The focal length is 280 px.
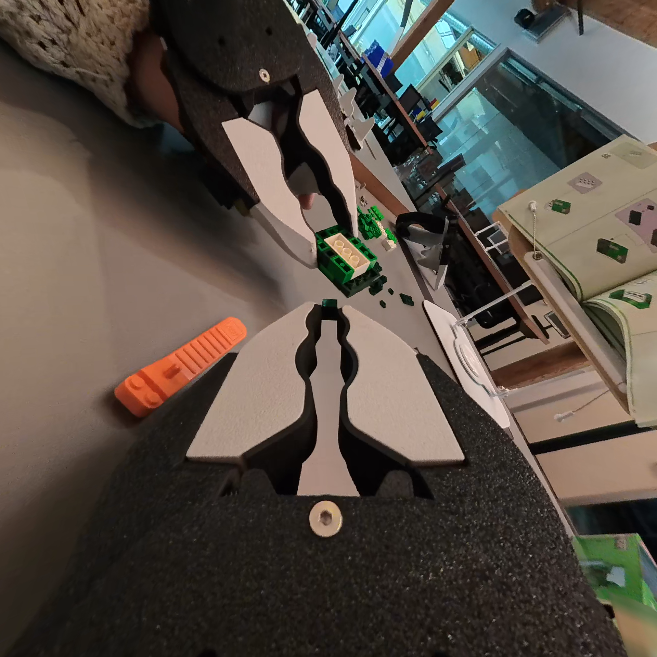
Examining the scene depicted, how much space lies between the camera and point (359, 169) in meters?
0.552

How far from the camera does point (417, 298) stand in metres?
0.465

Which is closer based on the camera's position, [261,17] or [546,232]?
[261,17]

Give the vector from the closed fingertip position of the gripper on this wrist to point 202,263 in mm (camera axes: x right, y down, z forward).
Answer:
(-79, -31, 29)

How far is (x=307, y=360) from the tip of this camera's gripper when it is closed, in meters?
0.049

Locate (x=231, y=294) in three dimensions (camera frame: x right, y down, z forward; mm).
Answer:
(-63, -22, 178)

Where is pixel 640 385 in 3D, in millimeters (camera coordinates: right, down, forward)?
(348, 64, 307)

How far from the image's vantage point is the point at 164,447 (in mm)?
65

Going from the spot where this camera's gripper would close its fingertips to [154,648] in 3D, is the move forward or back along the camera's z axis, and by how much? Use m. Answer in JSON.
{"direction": "back", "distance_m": 0.107}

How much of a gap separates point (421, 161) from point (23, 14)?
5545 millimetres

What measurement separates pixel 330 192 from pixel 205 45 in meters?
0.093

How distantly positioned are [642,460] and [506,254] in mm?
2268

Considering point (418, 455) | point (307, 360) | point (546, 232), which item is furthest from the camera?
point (546, 232)

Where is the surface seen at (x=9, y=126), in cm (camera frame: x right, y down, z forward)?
(-15.1, -9.6, 13.1)

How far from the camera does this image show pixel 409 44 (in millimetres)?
4022

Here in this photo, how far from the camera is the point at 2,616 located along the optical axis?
0.070m

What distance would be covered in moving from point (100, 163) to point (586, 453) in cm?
403.7

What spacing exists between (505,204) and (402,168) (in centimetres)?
309.6

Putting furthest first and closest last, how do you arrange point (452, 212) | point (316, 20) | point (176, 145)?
point (316, 20), point (452, 212), point (176, 145)

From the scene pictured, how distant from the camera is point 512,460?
0.063 meters

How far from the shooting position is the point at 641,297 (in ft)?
1.015

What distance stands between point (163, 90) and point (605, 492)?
13.444ft

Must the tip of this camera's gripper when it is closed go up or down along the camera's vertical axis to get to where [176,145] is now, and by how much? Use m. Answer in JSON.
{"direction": "up", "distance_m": 0.131}

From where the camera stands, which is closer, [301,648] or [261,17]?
[301,648]

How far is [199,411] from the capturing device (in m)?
0.074

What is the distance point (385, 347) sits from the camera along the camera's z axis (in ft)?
0.322

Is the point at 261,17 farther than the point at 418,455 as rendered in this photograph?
Yes
